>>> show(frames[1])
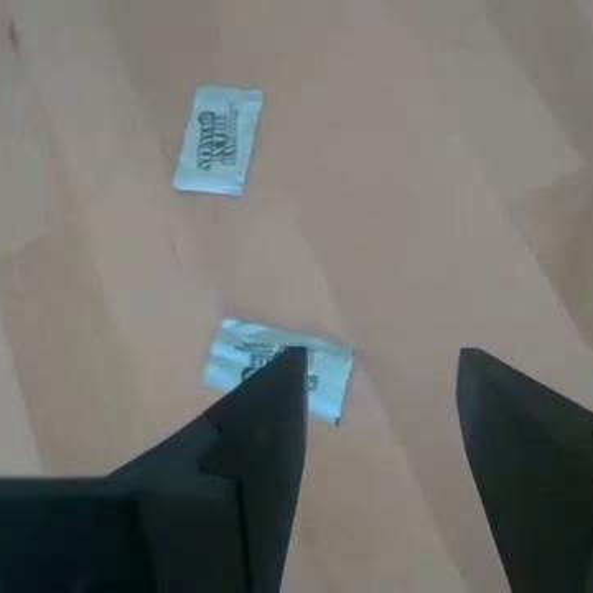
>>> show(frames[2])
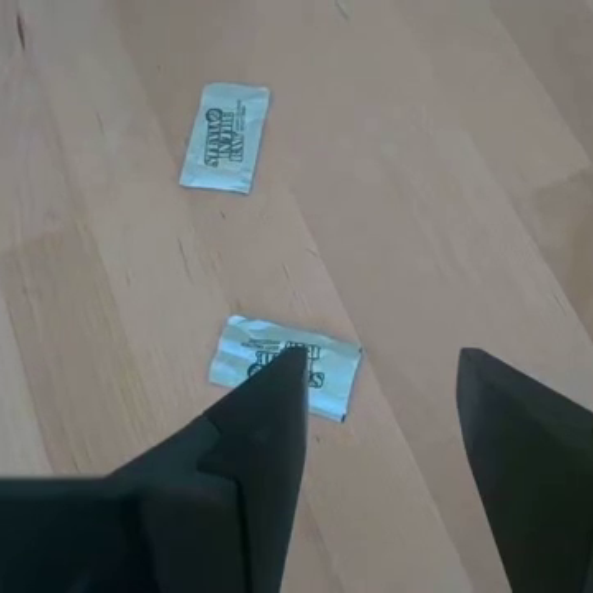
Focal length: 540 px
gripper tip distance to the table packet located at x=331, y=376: 0.124 m.
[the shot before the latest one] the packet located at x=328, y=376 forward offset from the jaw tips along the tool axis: 0.109 m.
